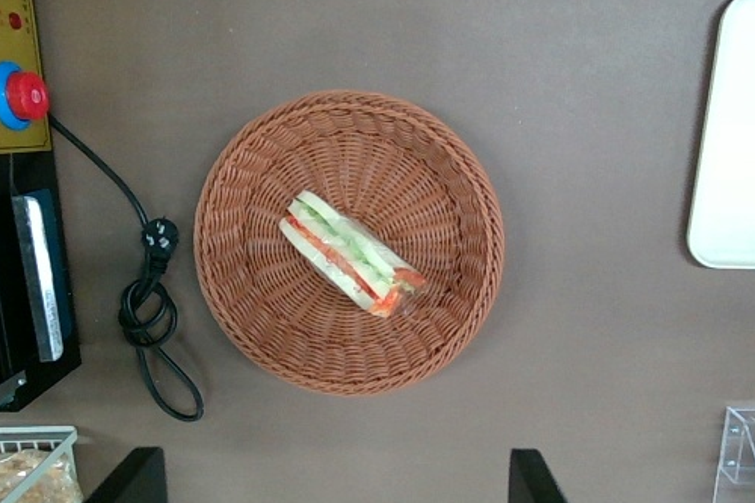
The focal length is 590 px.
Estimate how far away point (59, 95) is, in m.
0.577
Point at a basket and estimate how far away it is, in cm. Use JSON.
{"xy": [373, 154], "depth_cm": 56.9}
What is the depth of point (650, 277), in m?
0.608
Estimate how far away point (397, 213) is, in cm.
58.4
